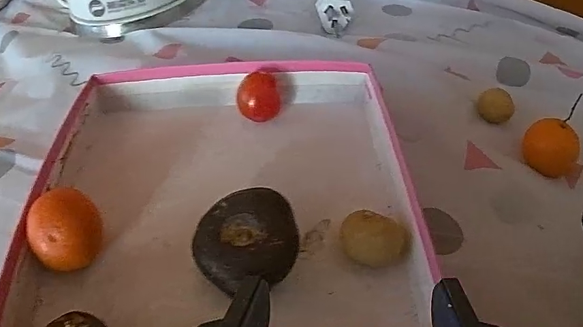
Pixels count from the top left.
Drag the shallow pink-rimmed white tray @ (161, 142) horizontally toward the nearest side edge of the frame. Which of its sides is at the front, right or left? Left
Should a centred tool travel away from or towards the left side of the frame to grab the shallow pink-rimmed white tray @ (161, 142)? Towards
